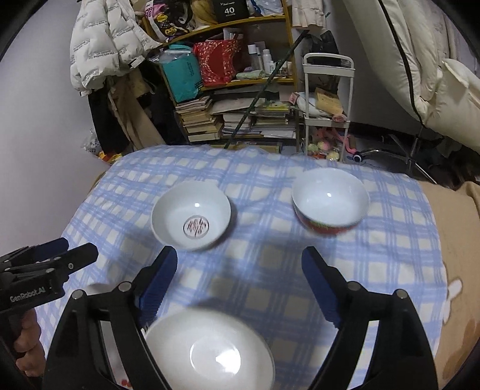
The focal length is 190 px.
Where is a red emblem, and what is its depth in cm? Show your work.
Pixel: (196, 227)
Edges: (196, 214), (196, 239)
Span in pixels = 239 - 214 = 25 px
Physical span ≈ 4.1 cm
Distance = focal length · physical span / span in pixels = 190 · 4.1 / 25 = 31.2 cm
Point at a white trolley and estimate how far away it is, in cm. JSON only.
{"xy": [330, 71], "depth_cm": 48.1}
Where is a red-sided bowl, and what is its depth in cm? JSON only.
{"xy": [330, 201], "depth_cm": 26.6}
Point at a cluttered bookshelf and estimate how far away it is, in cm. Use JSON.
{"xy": [240, 90], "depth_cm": 83.4}
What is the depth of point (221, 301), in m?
0.208
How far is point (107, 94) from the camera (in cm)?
70.7
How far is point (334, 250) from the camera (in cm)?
21.8
